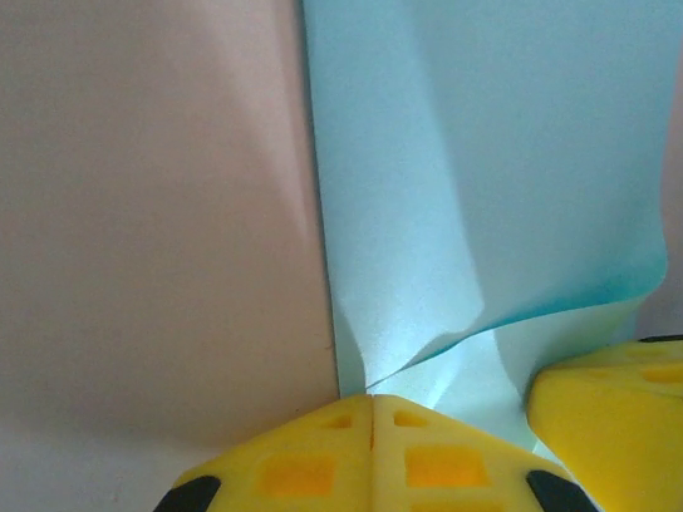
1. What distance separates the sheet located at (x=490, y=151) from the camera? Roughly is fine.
About 9 centimetres.
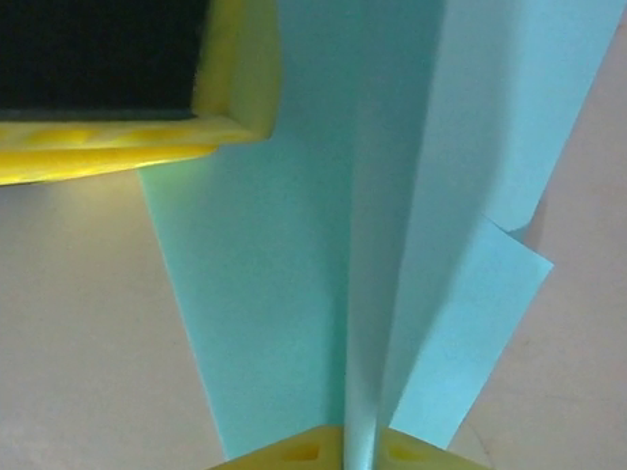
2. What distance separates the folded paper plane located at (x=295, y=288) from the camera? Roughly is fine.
About 11 centimetres.
